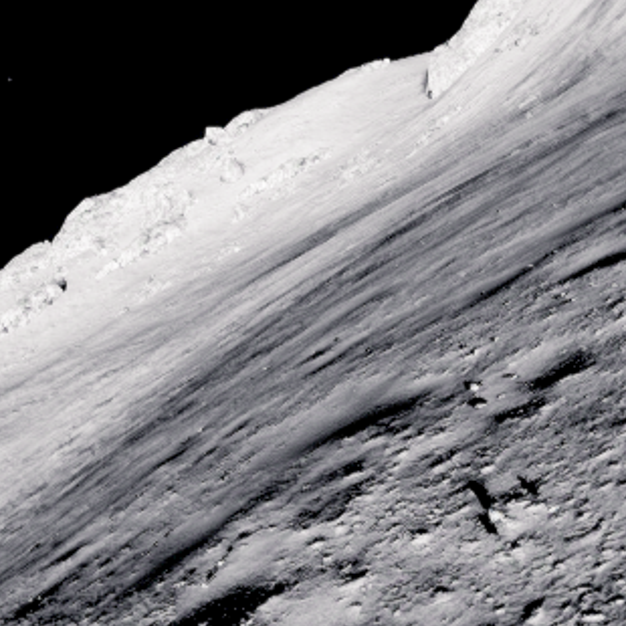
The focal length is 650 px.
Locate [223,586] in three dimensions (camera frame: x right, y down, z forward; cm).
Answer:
(-51, 153, 343)

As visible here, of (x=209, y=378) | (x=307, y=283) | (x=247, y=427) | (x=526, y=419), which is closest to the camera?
(x=526, y=419)

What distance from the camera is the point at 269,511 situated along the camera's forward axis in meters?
4.08

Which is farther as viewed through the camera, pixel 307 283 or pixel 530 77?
pixel 530 77

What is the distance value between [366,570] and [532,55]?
58.6 meters

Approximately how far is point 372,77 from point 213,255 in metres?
34.8

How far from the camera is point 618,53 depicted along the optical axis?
41532 millimetres

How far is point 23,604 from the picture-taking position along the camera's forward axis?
5661mm

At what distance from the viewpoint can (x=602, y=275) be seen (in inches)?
210

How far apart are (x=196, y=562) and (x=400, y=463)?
4.65ft

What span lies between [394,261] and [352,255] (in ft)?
19.5

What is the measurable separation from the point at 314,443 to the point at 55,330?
65368 mm

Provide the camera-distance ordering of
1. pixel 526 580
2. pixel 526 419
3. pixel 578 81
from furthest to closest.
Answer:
pixel 578 81
pixel 526 419
pixel 526 580

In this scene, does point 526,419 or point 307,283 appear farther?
point 307,283

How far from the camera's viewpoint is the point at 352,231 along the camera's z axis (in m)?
30.5

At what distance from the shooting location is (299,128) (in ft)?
257

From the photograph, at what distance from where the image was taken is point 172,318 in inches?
1702

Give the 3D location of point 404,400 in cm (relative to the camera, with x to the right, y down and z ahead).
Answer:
(63, 65, 477)

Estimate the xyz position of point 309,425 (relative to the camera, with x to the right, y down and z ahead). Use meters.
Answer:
(-0.05, 1.00, 5.65)

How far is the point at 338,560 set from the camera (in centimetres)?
314

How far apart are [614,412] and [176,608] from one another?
97.6 inches

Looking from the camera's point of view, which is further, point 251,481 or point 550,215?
point 550,215

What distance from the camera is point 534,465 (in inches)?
123
